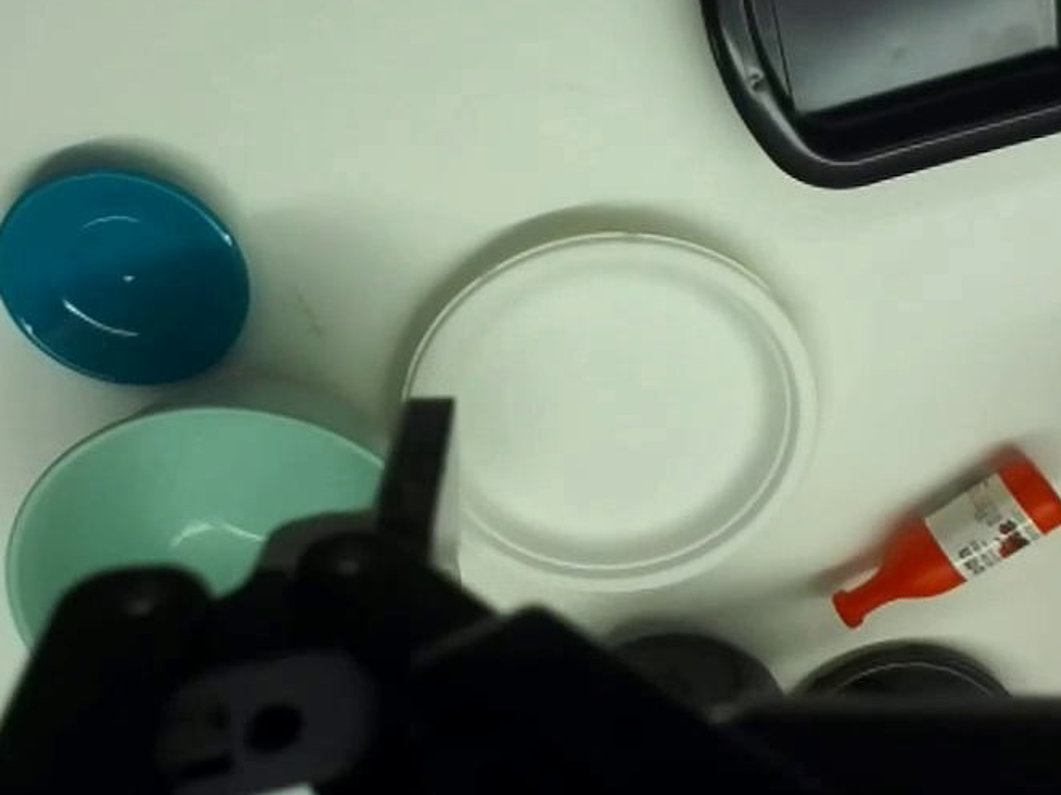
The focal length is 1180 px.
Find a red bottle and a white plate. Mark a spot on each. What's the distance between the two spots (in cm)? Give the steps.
Red bottle: at (997, 516), depth ~ 50.7 cm
White plate: at (613, 356), depth ~ 49.6 cm
Difference in the image plane ~ 18.0 cm
Depth difference = 50.7 - 49.6 = 1.1 cm
Straight-line distance = sqrt(difference in the image plane**2 + depth difference**2) = sqrt(18.0**2 + 1.1**2) = 18.0 cm
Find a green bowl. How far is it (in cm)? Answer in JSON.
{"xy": [186, 481], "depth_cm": 49.5}
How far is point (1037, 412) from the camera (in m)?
0.518
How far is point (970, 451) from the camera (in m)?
0.526
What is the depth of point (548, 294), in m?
0.481
